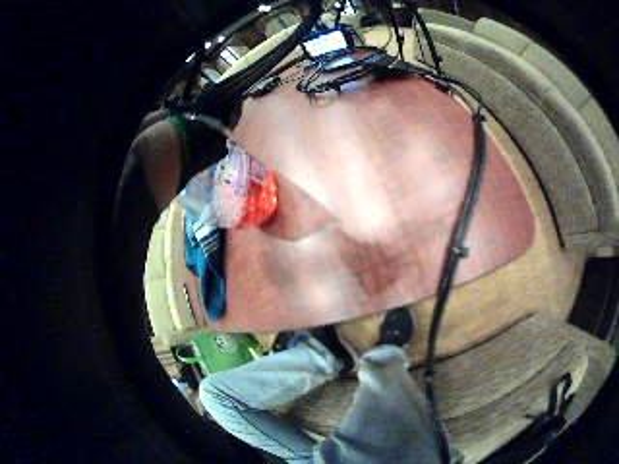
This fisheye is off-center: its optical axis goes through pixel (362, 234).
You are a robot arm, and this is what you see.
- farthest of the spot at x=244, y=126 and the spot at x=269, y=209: spot at x=244, y=126
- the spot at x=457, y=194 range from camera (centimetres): 12.4
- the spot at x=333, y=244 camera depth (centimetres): 14.8
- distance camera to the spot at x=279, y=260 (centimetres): 16.2
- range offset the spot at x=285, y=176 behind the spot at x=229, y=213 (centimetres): 7.4
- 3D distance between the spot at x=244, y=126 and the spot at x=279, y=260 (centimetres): 34.9
